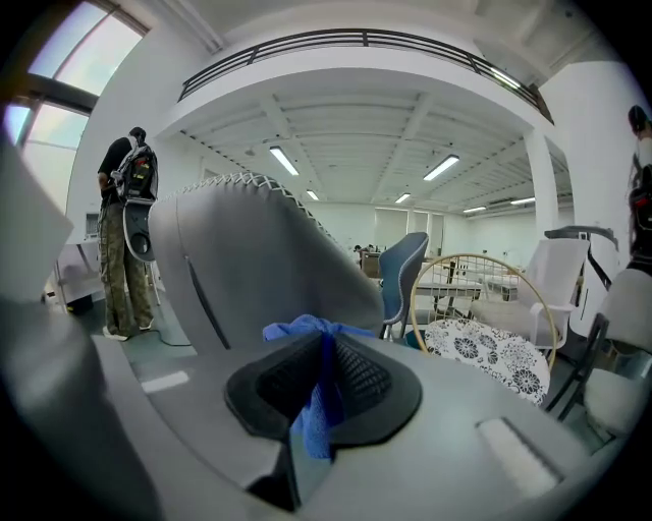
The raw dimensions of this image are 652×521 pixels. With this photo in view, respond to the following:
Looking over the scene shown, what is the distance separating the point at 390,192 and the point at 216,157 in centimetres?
488.0

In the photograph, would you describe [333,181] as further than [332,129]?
Yes

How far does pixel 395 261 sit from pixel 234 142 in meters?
3.492

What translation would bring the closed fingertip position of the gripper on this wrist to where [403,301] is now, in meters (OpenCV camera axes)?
(0.314, 0.122, 0.470)

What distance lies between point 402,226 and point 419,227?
58.1cm

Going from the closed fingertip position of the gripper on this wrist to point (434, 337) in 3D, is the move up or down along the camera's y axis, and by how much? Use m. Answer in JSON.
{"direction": "down", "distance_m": 0.175}

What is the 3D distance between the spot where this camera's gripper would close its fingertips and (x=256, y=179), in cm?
12.7

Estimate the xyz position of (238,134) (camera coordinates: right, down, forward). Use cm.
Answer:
(-158.8, -221.4, 209.1)

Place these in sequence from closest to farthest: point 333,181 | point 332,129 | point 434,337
point 434,337 < point 332,129 < point 333,181

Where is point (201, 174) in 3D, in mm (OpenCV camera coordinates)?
(-2635, -1754, 2444)

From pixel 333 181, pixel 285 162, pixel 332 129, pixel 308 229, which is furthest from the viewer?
pixel 333 181

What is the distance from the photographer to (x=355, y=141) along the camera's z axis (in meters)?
2.388

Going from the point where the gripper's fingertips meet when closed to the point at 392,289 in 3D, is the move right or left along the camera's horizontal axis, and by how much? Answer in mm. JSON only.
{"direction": "right", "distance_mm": 319}

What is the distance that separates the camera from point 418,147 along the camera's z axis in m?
2.227

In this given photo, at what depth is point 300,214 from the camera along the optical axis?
0.119 metres

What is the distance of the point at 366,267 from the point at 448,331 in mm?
3350

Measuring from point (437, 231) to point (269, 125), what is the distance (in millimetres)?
5571

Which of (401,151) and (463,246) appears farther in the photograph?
(463,246)

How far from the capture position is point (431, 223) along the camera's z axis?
4653 mm

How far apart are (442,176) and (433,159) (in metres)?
0.946

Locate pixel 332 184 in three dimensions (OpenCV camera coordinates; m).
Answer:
(0.149, -2.354, 4.632)

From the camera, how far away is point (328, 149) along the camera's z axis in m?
2.690

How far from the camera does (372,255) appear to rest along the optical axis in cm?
366.0

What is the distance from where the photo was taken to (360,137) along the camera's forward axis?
7.260 ft

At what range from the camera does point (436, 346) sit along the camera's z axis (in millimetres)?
332

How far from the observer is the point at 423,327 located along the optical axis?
1.055 m

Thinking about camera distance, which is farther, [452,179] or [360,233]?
[360,233]
